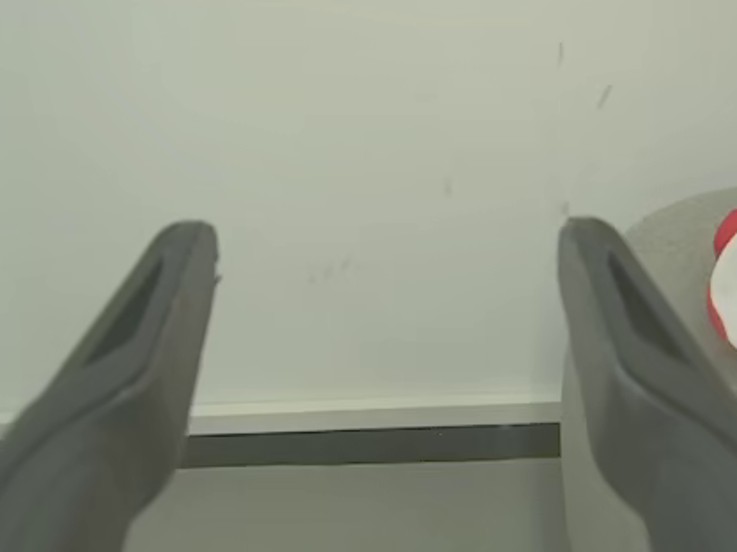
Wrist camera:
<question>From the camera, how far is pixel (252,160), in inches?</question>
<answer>26.5</answer>
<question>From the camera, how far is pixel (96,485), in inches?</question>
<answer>3.3</answer>
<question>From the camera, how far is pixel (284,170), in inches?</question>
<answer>26.6</answer>
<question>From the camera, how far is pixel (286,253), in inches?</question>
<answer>28.0</answer>
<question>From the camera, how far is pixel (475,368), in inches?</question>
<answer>29.4</answer>
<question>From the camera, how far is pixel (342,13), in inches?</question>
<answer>24.0</answer>
